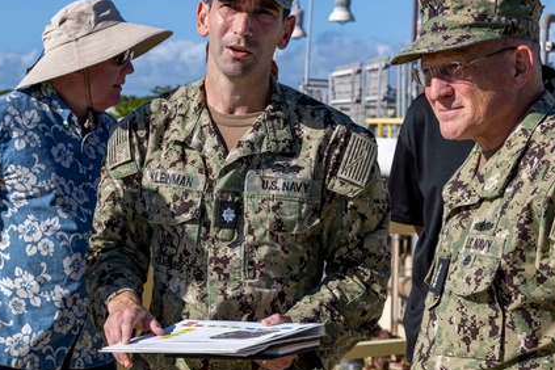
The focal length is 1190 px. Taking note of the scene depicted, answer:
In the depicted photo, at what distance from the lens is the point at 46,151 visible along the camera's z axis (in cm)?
417

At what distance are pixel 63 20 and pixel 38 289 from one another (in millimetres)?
1062

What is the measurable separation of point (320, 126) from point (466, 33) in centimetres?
65

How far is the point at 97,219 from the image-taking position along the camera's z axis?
357 centimetres

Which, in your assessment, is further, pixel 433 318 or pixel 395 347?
pixel 395 347

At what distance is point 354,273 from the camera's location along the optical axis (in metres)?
3.46

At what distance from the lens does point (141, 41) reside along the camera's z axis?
4329 millimetres

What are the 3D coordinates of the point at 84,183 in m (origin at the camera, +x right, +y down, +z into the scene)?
(-0.69, -0.01, 4.19)

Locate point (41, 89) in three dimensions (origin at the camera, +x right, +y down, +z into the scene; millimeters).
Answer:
(-864, -349, 4288)

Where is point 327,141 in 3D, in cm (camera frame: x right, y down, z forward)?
(14, -13, 350)

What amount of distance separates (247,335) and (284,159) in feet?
2.19

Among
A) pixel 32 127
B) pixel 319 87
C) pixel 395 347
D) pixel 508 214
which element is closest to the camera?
pixel 508 214

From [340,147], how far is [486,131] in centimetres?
58

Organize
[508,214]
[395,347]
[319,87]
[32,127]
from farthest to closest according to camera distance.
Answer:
[319,87]
[395,347]
[32,127]
[508,214]

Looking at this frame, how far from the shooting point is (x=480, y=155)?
3.12m

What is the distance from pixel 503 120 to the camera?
10.0ft

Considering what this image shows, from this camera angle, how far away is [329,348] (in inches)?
131

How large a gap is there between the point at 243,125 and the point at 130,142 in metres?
0.35

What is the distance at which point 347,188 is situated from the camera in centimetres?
345

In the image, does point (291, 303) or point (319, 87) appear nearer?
point (291, 303)

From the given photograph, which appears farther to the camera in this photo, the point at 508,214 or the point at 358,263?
the point at 358,263

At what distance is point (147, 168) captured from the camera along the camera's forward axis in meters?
3.51

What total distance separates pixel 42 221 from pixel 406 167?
140 cm
